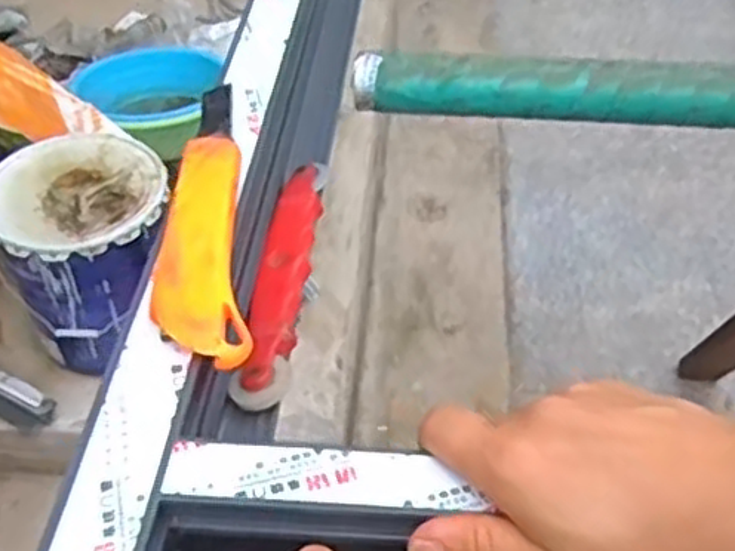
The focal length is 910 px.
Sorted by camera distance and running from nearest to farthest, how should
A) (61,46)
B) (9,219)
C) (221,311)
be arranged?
(221,311) < (9,219) < (61,46)

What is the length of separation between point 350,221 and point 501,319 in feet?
1.234

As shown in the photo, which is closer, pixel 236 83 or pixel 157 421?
pixel 157 421

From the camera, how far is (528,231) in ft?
6.840

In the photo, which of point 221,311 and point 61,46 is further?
point 61,46

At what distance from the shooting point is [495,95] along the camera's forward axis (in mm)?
707

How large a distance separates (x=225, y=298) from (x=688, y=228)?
177.1 cm

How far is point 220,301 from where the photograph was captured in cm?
40.0

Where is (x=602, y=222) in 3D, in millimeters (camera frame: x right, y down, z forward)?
(543, -122, 2081)

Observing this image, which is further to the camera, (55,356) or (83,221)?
(55,356)

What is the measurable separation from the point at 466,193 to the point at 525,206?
0.146m

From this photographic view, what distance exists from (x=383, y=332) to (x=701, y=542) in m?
1.613

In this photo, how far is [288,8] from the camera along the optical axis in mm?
608

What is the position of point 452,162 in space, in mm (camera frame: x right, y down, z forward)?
(211, -280, 2242)

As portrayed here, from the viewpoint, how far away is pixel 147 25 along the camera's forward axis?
7.500 feet

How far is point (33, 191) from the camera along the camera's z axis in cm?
148.3

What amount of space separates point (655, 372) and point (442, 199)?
0.661 meters

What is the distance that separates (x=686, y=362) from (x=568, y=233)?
480mm

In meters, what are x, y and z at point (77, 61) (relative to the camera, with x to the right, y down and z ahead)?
(-0.732, -0.542, 2.333)

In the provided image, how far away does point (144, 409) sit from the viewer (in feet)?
1.236

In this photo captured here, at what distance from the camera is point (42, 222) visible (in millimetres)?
1453

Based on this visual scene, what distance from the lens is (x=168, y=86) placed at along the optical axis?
217.3cm

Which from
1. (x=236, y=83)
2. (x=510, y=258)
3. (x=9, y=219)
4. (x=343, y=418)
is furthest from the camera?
(x=510, y=258)
